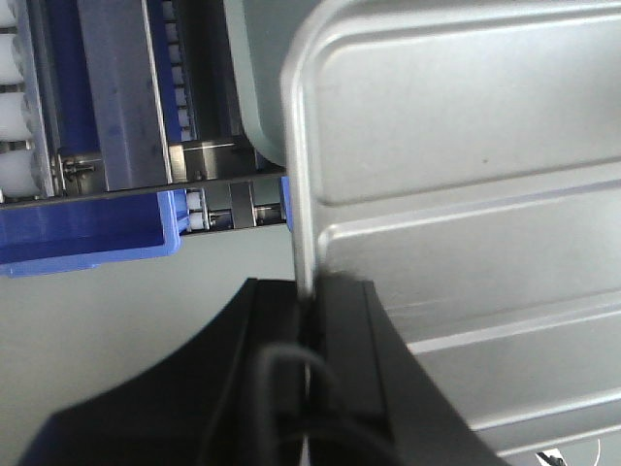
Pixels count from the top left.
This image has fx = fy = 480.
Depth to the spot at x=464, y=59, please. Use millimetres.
124 millimetres.
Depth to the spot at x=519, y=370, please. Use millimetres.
162 millimetres.
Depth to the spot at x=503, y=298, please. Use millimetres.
151 millimetres.
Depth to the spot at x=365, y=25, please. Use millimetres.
117 millimetres.
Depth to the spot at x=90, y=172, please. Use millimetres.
305 millimetres.
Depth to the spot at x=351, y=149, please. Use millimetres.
125 millimetres.
